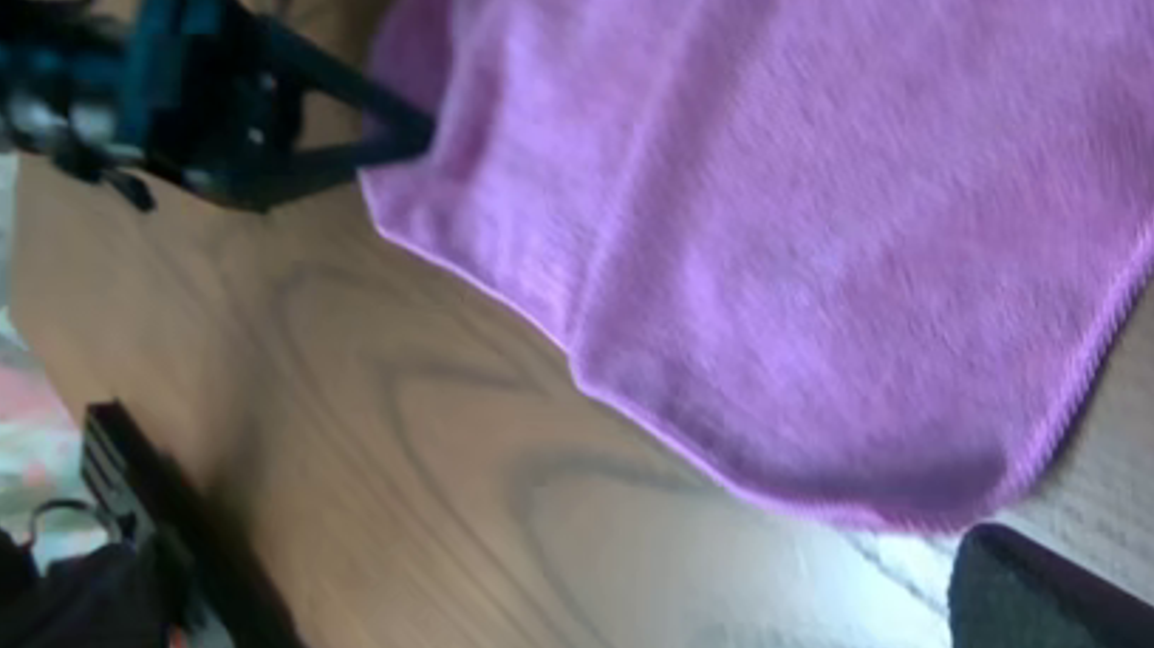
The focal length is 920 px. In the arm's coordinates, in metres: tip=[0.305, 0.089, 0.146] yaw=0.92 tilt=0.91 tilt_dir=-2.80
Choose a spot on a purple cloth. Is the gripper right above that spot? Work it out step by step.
Purple cloth: at (847, 26)
Going straight down, the gripper lands at: (1058, 437)
Offset right in the picture ≈ -0.051 m
Offset up in the picture ≈ 0.102 m
Picture right, in the arm's axes = (cos(yaw), sin(yaw)) = (cos(0.92), sin(0.92)) = (0.606, 0.796)
Picture up, in the arm's axes = (-sin(yaw), cos(yaw)) = (-0.796, 0.606)
Move = offset right × picture right + offset up × picture up = -0.051 × (0.606, 0.796) + 0.102 × (-0.796, 0.606) = (-0.112, 0.021) m
Target = tip + move = (0.305, 0.089) + (-0.112, 0.021) = (0.193, 0.110) m
Distance to move = √((-0.112)² + 0.021²) = 0.114 m
Lined up (within 0.02 m)? 0.114 ≥ 0.02, so no
